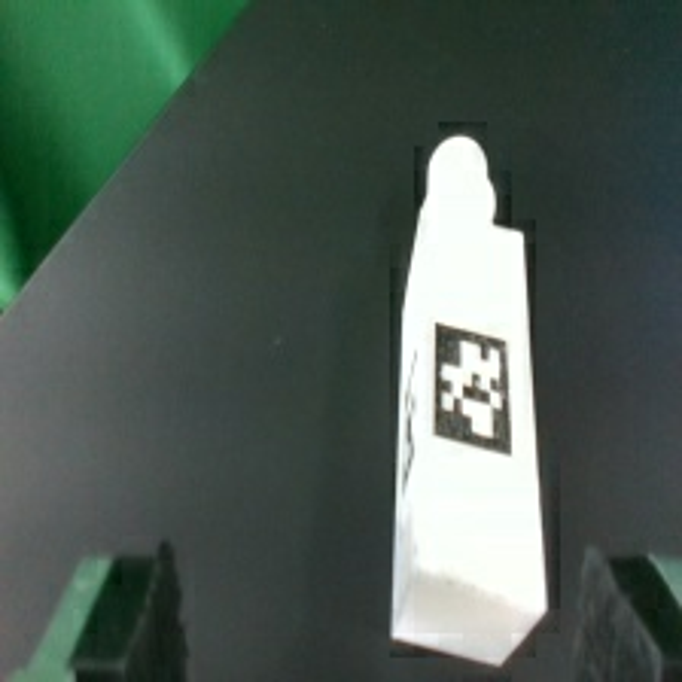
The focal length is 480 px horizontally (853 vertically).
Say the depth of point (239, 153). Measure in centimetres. 18.7
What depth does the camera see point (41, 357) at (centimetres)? 15.2
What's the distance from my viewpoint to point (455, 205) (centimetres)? 14.9
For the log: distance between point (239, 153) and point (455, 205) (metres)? 0.086
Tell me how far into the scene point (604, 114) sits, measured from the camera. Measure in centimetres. 21.2
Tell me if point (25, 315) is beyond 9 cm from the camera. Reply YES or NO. YES.
